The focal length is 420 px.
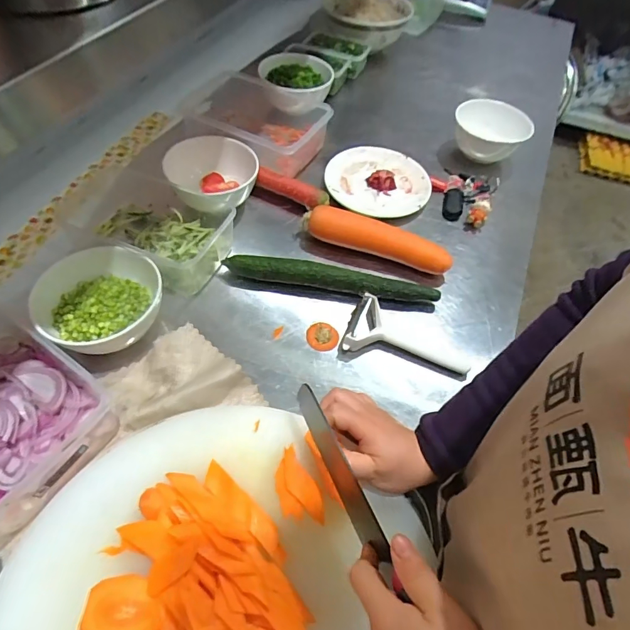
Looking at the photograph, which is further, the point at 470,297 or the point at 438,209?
the point at 438,209

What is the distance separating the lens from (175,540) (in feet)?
1.12

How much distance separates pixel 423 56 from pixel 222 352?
970mm

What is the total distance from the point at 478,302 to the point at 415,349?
0.14 metres

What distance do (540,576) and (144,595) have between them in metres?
0.29

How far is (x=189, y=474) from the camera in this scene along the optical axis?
399 mm

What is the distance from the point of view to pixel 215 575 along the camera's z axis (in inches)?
13.24

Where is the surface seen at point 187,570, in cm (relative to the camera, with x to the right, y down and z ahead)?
(-10.1, 20.3, 33.5)

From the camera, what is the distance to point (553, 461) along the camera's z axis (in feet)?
0.65

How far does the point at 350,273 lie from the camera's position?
1.844 feet

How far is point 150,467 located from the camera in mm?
411

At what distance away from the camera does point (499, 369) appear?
0.39 m

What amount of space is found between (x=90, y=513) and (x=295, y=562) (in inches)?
7.57

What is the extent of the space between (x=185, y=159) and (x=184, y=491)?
48.8 centimetres

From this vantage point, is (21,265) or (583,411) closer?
(583,411)

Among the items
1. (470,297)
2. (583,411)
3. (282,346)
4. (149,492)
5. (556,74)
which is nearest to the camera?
(583,411)

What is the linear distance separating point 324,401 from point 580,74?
2.42m

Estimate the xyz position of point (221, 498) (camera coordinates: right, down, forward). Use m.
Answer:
(-0.084, 0.165, 0.379)

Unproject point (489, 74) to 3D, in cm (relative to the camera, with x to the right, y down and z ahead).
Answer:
(47.5, -65.6, 115.1)

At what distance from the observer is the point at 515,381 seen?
357 millimetres

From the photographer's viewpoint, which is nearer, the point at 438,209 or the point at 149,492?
the point at 149,492

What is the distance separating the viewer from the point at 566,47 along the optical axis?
4.207 feet

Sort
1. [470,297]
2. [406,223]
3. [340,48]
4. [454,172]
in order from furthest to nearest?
[340,48]
[454,172]
[406,223]
[470,297]
